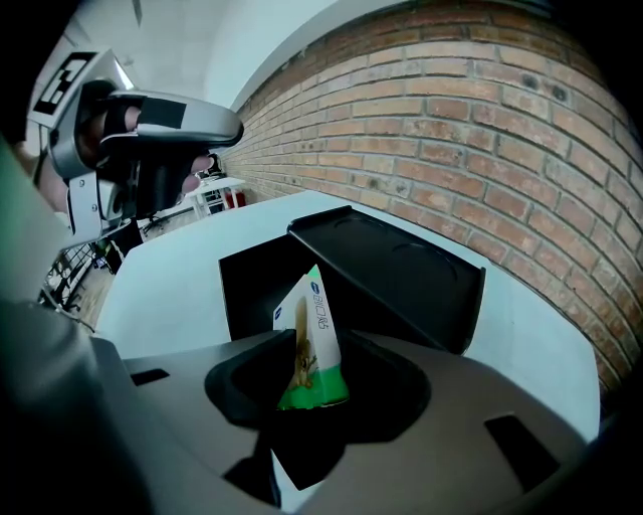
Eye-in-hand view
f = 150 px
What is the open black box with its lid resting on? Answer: It is resting on a white table.
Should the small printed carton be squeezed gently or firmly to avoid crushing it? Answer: Gently
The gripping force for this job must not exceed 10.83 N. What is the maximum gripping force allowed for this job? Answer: The maximum gripping force allowed is 10.83 N.
Would you say pixel (219, 237) is behind the point at (259, 284), depth-wise, from the camera's view? Yes or no? Answer: yes
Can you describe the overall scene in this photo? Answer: A gripper holds a small white and green carton above a white table with an open black box on it. A brick wall curves along the right because of the wide lens, and another hand-held gripper device is visible at the upper left. More furniture can be seen in the background on the left.
